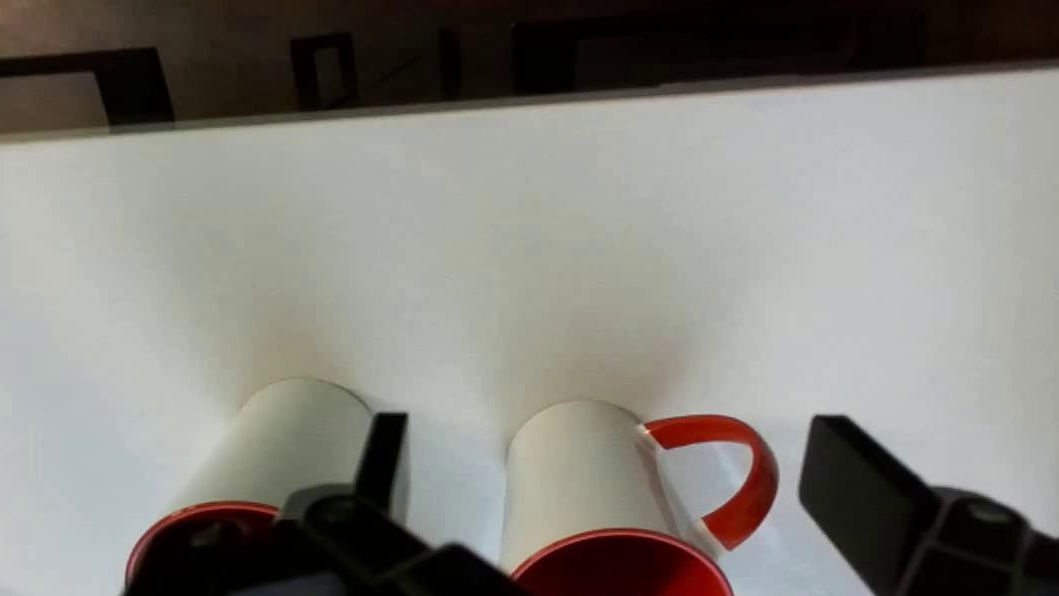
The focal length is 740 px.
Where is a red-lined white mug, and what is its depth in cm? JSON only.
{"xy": [578, 489], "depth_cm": 29.5}
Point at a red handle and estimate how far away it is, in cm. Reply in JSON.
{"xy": [734, 519], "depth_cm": 27.7}
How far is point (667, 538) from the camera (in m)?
0.267
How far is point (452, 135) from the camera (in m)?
0.309
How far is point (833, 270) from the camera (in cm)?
33.5
